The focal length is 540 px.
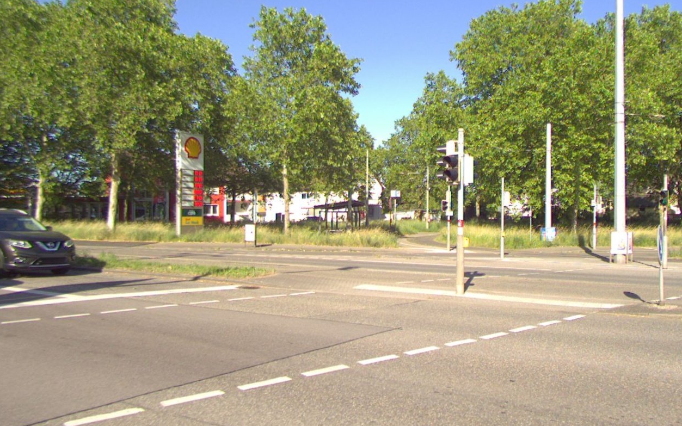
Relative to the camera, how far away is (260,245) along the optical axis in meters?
30.6

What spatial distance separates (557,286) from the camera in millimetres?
12100

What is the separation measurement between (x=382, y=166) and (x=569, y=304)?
184 ft

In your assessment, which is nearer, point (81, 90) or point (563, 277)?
point (563, 277)

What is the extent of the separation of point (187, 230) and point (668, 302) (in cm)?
3135

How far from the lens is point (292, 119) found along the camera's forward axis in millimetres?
30782

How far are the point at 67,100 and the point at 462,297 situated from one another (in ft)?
94.4

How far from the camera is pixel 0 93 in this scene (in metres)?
33.2

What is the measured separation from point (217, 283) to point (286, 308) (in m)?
3.91

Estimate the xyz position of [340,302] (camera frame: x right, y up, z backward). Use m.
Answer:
(0.00, -1.56, -9.73)

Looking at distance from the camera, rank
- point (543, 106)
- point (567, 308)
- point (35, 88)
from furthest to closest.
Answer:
point (543, 106) → point (35, 88) → point (567, 308)

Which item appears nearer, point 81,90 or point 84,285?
point 84,285

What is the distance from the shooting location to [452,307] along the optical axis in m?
9.18

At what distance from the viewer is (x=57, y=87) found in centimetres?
3190

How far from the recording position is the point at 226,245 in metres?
30.7

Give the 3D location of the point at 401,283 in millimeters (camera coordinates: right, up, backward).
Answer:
(1425, -1568, -12480)

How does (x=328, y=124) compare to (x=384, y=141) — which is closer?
(x=328, y=124)

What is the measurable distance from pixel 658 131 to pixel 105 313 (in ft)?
104

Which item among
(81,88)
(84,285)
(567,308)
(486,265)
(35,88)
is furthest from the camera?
(35,88)

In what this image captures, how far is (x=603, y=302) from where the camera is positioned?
9.65 metres

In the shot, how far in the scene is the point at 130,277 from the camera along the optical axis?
45.7ft

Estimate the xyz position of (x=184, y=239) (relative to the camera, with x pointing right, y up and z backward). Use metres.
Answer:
(-9.82, -1.62, -34.64)

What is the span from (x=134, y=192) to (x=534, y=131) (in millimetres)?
42253
